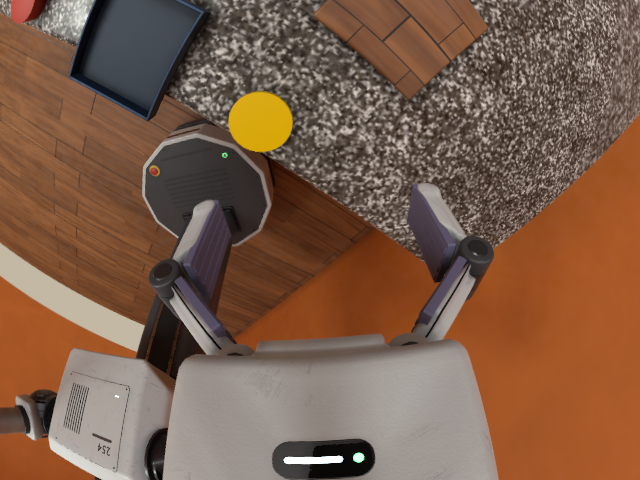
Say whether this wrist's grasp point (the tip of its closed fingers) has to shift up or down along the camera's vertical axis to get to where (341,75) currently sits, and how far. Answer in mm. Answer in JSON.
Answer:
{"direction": "up", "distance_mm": 184}

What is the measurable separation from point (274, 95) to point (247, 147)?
0.267 ft

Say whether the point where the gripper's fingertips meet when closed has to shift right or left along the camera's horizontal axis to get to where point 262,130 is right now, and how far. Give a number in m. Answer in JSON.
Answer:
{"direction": "left", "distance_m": 0.073}

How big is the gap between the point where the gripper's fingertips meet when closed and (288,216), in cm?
128.6

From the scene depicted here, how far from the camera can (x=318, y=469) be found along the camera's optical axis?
3.6 centimetres

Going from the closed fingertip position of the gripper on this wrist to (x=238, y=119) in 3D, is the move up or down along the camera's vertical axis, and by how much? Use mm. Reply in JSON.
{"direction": "up", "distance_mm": 138}

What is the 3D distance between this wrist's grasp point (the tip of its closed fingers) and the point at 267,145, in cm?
24.2

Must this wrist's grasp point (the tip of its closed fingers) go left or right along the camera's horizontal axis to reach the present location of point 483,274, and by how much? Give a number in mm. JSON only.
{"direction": "right", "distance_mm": 65}

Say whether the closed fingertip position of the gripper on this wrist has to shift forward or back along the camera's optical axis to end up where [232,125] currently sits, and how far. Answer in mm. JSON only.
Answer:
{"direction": "forward", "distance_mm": 180}

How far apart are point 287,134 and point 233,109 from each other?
0.257 feet

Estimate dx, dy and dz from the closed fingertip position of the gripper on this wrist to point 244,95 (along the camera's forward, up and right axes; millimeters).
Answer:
(157, 164, -92)

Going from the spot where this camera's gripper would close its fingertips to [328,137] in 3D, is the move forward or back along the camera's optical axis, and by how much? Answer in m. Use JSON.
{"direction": "forward", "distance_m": 0.210}

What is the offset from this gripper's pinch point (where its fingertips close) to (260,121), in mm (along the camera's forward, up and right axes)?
(180, 135, -74)

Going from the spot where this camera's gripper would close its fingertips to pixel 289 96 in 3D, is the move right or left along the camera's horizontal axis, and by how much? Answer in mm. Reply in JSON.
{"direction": "left", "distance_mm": 36}

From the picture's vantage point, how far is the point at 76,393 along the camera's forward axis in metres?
0.321

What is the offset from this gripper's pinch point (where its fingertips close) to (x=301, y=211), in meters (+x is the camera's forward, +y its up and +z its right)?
(1.253, 0.132, -0.094)

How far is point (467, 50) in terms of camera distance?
0.828ft

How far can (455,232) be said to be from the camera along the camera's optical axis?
0.098 m

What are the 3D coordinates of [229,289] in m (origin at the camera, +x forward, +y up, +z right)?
(1.837, -0.355, -0.650)

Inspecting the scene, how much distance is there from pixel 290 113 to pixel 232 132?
0.081m
